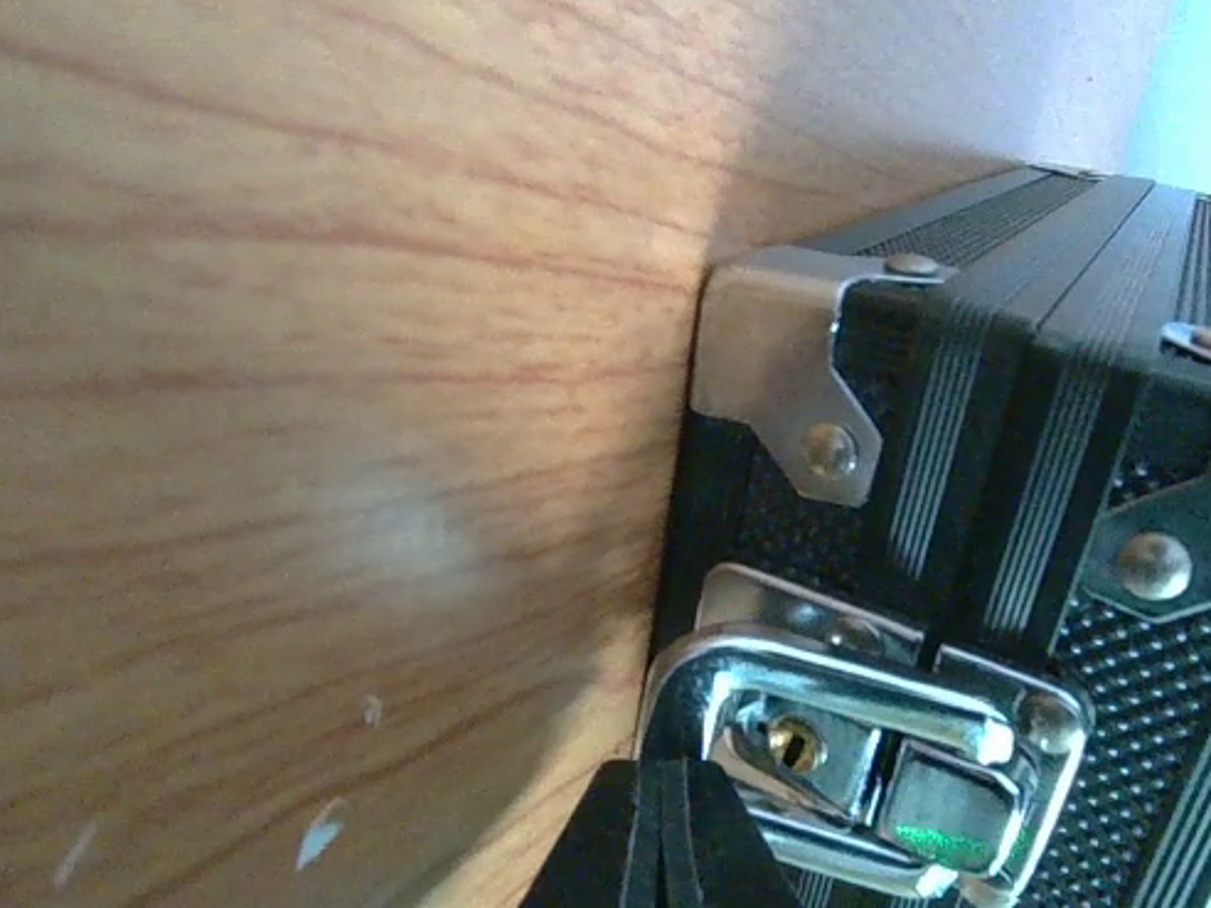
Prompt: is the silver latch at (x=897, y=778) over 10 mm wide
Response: yes

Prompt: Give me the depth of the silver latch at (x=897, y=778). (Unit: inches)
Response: roughly 3.9 in

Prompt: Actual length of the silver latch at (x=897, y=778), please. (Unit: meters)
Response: roughly 0.043 m

